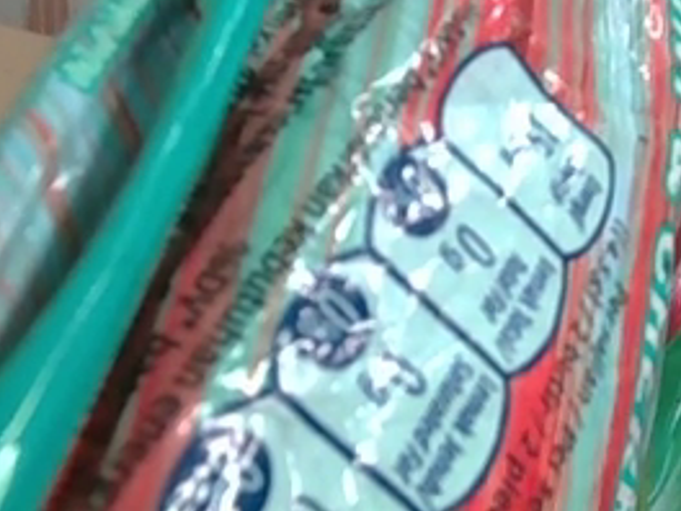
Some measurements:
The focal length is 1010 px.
**Depth reading at the spot at x=282, y=212? Use a full sentence.**
From the viewpoint of this photo, the spot at x=282, y=212 is 2.6 inches away.

**How far away from the viewer does the spot at x=576, y=156 sit? Use a full sentence.**
The estimated depth of the spot at x=576, y=156 from the camera is 2.9 inches.

**distance camera the spot at x=545, y=55
Use a full sentence.**
The depth at the spot at x=545, y=55 is 3.0 inches.

**Looking at this photo, what's the depth of the spot at x=403, y=303? Use a full sentence.**
The spot at x=403, y=303 has a depth from the camera of 2.6 inches.

**Estimate the real-world distance between the spot at x=403, y=303 and the spot at x=545, y=55. Use a full sentence.**
The distance of the spot at x=403, y=303 from the spot at x=545, y=55 is about 0.9 inches.

